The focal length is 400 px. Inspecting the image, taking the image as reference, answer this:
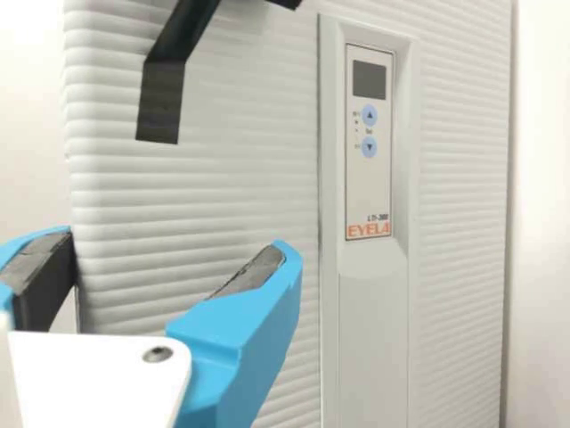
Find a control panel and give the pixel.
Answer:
[369, 143]

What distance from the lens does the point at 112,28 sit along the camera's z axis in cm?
10.1

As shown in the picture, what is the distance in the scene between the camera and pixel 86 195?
100mm
